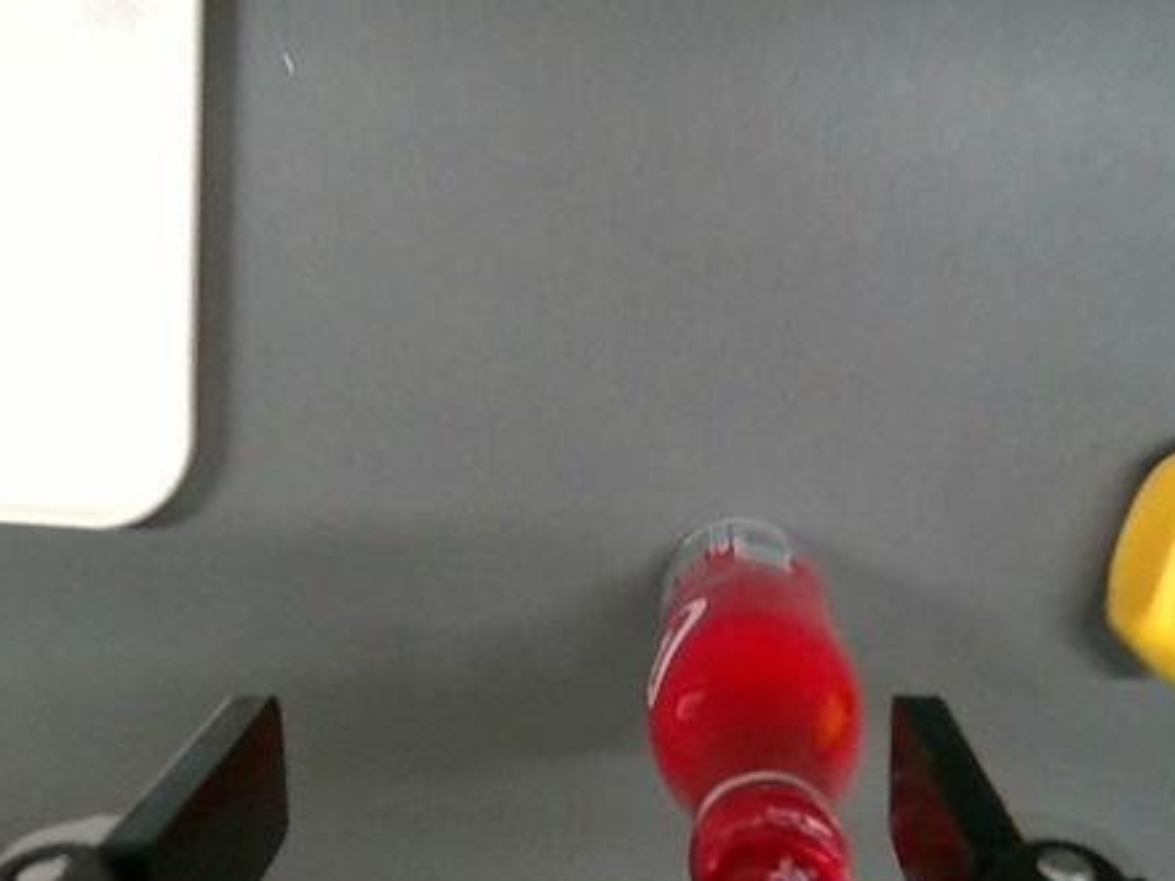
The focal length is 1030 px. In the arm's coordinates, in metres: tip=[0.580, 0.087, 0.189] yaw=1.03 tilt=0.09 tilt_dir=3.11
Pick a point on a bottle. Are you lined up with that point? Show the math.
Bottle: at (749, 695)
Where the gripper would land: (643, 490)
Offset right in the picture ≈ 0.030 m
Offset up in the picture ≈ -0.025 m
Picture right, in the arm's axes = (cos(yaw), sin(yaw)) = (cos(1.03), sin(1.03)) = (0.515, 0.857)
Picture up, in the arm's axes = (-sin(yaw), cos(yaw)) = (-0.857, 0.515)
Move = offset right · picture right + offset up · picture up = 0.030 · (0.515, 0.857) + (-0.025) · (-0.857, 0.515) = (0.037, 0.013) m
Goal = tip + move = (0.580, 0.087) + (0.037, 0.013) = (0.617, 0.100) m
Length of the move = √(0.037² + 0.013²) = 0.039 m
Lined up (within 0.02 m)? 0.039 ≥ 0.02, so no
